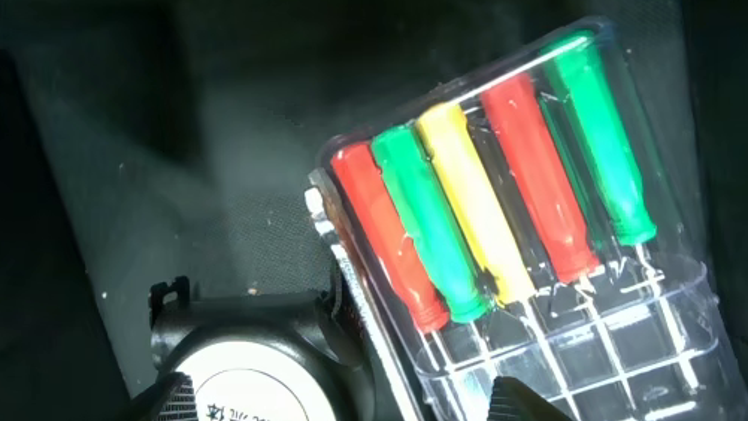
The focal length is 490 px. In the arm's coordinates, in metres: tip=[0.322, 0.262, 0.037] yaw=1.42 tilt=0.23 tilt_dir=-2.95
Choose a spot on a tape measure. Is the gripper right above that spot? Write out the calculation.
Tape measure: pixel (244, 417)
Where the gripper would land: (347, 366)
Error right in the image ≈ -0.022 m
Error up in the image ≈ -0.010 m
Image right, in the arm's axes = (cos(yaw), sin(yaw)) = (cos(1.42), sin(1.42)) = (0.150, 0.989)
Image up, in the arm's axes = (-sin(yaw), cos(yaw)) = (-0.989, 0.150)
Move = error right × image right + error up × image up = -0.022 × (0.150, 0.989) + (-0.010) × (-0.989, 0.150) = (0.007, -0.023) m
New position = tip + move = (0.322, 0.262) + (0.007, -0.023) = (0.329, 0.239) m
Length of the move = √(0.007² + (-0.023)²) = 0.024 m
Lined up (within 0.02 m)? 0.024 ≥ 0.02, so no
